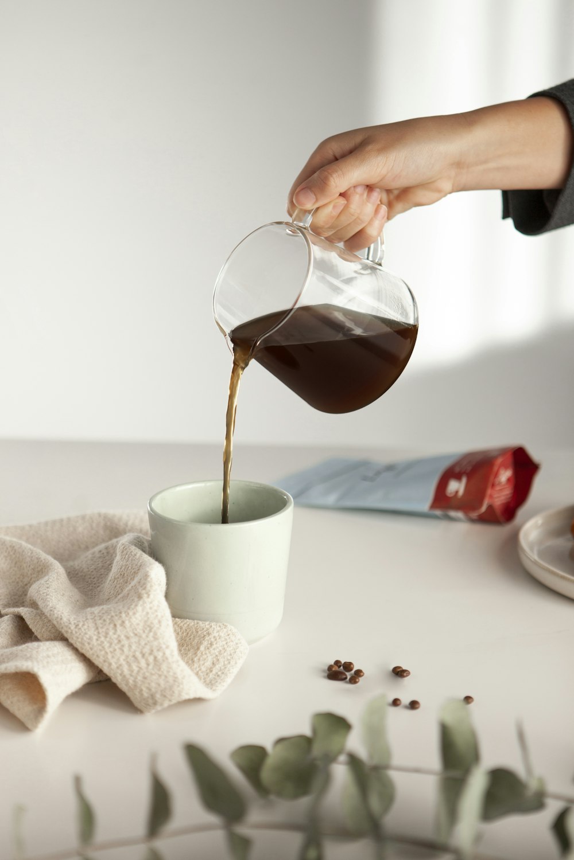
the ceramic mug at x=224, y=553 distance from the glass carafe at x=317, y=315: 14.3 centimeters.
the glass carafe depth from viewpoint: 72.8 centimeters.
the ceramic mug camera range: 70.7 centimeters.
